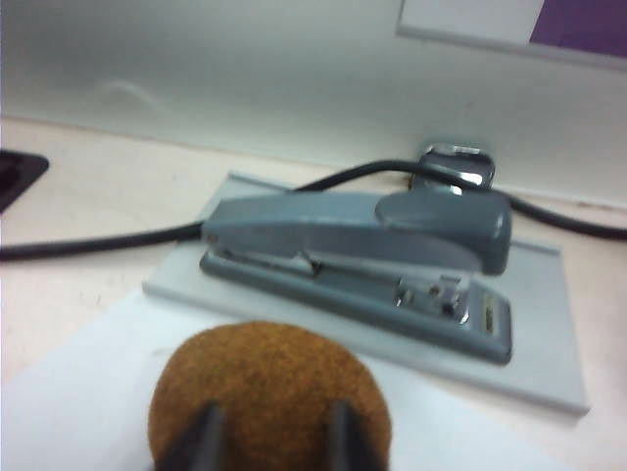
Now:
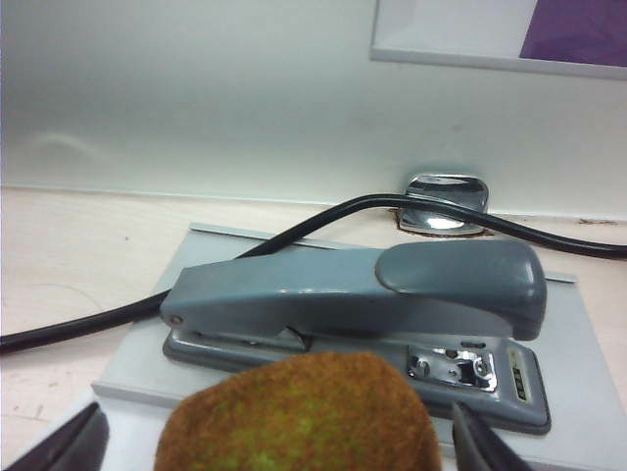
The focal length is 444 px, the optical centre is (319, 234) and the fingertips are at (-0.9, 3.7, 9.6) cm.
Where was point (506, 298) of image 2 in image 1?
[475, 235]
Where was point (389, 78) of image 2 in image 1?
[412, 53]
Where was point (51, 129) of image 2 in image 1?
[117, 77]
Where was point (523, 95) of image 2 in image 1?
[532, 78]
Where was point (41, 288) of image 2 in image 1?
[102, 209]
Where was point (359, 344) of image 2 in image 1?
[358, 275]
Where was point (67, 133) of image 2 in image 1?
[130, 82]
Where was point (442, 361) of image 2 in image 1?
[425, 296]
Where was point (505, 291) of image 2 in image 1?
[476, 230]
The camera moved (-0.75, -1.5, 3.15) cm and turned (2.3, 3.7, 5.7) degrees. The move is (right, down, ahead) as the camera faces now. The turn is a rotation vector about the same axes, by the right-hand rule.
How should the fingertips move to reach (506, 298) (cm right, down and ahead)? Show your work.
In image 1: (475, 235)
Lens distortion: small
With the camera's turn undone = (475, 235) rotated by (-2.3, -3.7, -5.7) degrees = (444, 239)
Shift in x = 444 - 506 = -62 px
Pixels from centre = 444 - 319 = 125 px
Depth = (focal length * move right - pixels from centre * move ahead) / shift = (444 * (-0.75) - 125 * 3.15) / (-62) = (-333 - 393.75) / (-62) = -726.75 / (-62) = 11.7 cm
Right of the camera = (x - centre x) * depth / focal length = (506 - 319) * 11.7 / 444 = 4.9 cm
Down from the camera = (y - centre y) * depth / focal length = (298 - 234) * 11.7 / 444 = 1.7 cm
From the fingertips = (right, down, depth) - fingertips = (4.9, 1.7, 11.7) - (-0.9, 3.7, 9.6) = (5.8, -2.0, 2.1) cm
Between the fingers? no
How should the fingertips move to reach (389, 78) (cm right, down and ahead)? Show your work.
In image 1: (412, 53)
Lens distortion: small
With the camera's turn undone = (412, 53) rotated by (-2.3, -3.7, -5.7) degrees = (364, 68)
Shift in x = 364 - 389 = -25 px
Pixels from centre = 364 - 319 = 45 px
Depth = (focal length * move right - pixels from centre * move ahead) / shift = (444 * (-0.75) - 45 * 3.15) / (-25) = (-333 - 141.75) / (-25) = -474.75 / (-25) = 19.0 cm
Right of the camera = (x - centre x) * depth / focal length = (389 - 319) * 19.0 / 444 = 3.0 cm
Down from the camera = (y - centre y) * depth / focal length = (78 - 234) * 19.0 / 444 = -6.7 cm
From the fingertips = (right, down, depth) - fingertips = (3.0, -6.7, 19.0) - (-0.9, 3.7, 9.6) = (3.9, -10.4, 9.4) cm
Between the fingers? no
